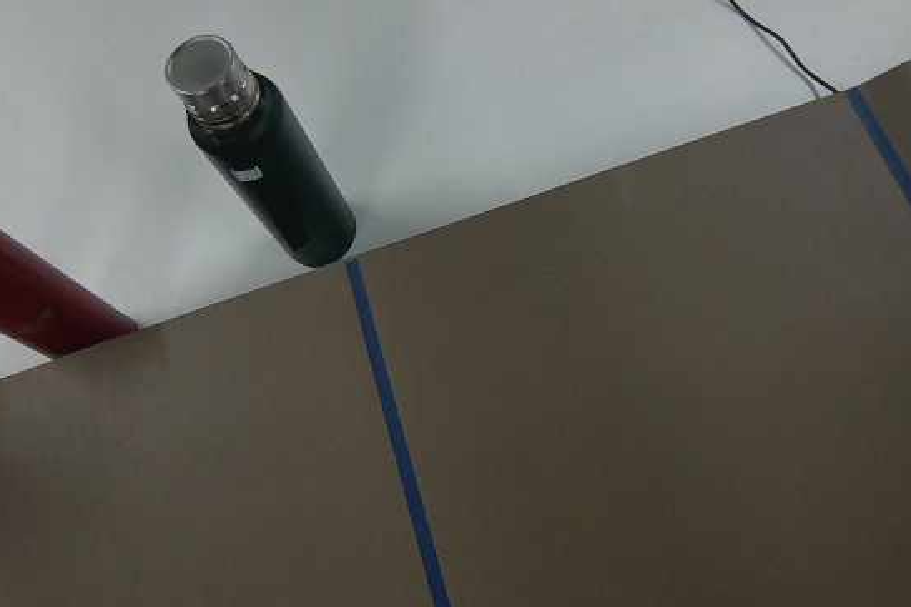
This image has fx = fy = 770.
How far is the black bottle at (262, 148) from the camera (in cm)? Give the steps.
True size ≈ 6.5 cm
Edge pixels: (227, 178), (296, 121)
Size in the image = √((296 - 227)² + (178 - 121)²) = 89 px
Depth = focal length · true size / size in the image = 770 · 6.5 / 89 = 56.2 cm
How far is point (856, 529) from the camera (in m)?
0.482
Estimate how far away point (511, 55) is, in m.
0.757
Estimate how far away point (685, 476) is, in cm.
50.4
